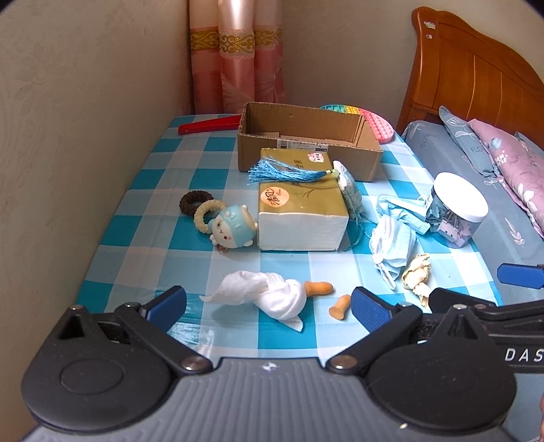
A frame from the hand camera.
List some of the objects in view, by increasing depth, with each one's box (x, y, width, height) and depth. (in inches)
white cloth: [200, 271, 107, 61]; 8.6 in
crumpled beige wrapper: [401, 253, 30, 55]; 9.7 in
clear jar with white lid: [426, 172, 63, 76]; 10.6 in
blue face mask: [369, 215, 47, 75]; 10.6 in
blue tassel: [248, 157, 88, 27]; 11.3 in
blue face mask: [376, 194, 54, 41]; 12.2 in
hair tie: [194, 199, 33, 35]; 12.3 in
hair tie: [179, 190, 35, 27]; 12.6 in
open cardboard box: [237, 102, 145, 80]; 18.6 in
red plastic object: [178, 115, 63, 20]; 19.6 in
rainbow pop it toy: [321, 104, 73, 40]; 21.1 in

